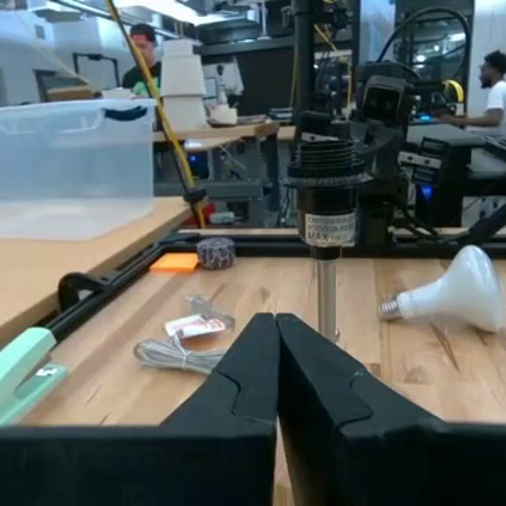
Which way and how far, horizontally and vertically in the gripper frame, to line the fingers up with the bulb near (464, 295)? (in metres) 0.222 m to the right; 0.142 m down
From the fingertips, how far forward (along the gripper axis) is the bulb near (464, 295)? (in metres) 0.331 m
